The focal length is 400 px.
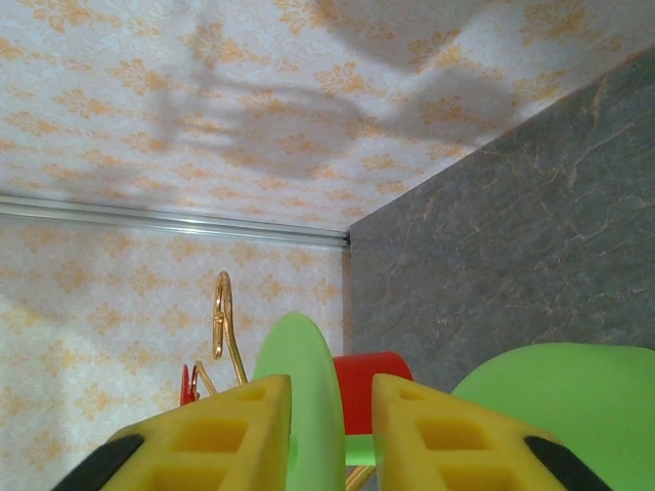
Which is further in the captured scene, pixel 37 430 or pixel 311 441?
pixel 37 430

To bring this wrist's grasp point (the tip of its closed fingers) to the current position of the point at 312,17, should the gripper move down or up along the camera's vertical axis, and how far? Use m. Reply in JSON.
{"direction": "up", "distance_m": 0.216}

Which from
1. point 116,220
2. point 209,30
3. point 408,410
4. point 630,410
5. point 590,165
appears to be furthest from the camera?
point 116,220

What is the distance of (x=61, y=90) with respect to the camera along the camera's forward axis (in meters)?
0.41

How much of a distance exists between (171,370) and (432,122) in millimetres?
630

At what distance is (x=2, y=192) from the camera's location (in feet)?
2.22

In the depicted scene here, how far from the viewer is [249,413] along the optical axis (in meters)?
0.07

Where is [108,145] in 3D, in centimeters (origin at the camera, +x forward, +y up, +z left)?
(52.4, 12.7, 29.4)

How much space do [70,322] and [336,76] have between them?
636 mm

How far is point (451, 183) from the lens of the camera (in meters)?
0.57

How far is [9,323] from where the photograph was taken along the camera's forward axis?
2.182ft

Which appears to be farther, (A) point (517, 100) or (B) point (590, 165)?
(A) point (517, 100)

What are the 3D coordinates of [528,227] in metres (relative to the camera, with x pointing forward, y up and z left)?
(0.441, 0.016, -0.218)

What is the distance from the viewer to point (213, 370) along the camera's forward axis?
0.77 metres

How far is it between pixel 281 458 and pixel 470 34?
0.36 meters

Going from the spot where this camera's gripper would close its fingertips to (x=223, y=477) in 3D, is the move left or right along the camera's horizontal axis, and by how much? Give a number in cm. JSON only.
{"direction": "left", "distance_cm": 1.6}

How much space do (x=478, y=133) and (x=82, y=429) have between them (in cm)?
77.5

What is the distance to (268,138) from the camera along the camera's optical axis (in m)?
0.51

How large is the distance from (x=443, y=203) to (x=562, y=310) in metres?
0.24

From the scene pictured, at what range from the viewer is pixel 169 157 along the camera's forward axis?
55.8 centimetres

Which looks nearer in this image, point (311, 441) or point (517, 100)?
point (311, 441)

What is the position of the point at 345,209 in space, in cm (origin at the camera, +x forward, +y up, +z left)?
(77.2, 6.3, -2.6)

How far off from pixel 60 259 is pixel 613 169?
831mm

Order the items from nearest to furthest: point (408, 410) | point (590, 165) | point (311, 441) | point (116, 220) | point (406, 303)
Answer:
point (408, 410), point (311, 441), point (590, 165), point (406, 303), point (116, 220)

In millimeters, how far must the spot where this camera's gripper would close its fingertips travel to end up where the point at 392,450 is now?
30

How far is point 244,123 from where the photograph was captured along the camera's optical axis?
0.47m

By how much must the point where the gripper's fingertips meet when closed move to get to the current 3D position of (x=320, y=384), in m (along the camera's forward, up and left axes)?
(0.001, 0.002, 0.003)
